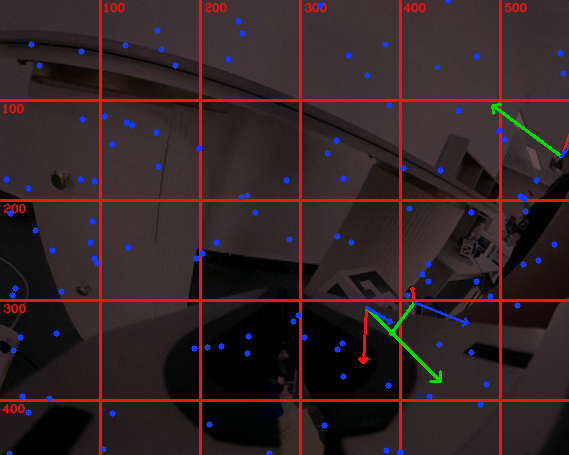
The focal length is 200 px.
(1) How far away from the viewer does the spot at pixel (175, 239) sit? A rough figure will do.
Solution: ~377 millimetres
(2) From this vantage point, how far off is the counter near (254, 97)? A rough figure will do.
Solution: ~183 millimetres
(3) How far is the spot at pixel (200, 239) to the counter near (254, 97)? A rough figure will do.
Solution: ~824 millimetres
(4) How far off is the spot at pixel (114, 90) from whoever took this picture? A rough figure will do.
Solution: ~161 millimetres
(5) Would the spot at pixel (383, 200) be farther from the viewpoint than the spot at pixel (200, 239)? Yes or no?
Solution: No
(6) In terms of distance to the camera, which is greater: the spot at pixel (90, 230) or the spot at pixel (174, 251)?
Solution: The spot at pixel (174, 251)
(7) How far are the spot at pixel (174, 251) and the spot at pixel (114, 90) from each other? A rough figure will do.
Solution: ~312 millimetres
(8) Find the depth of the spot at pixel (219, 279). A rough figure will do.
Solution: ~948 millimetres
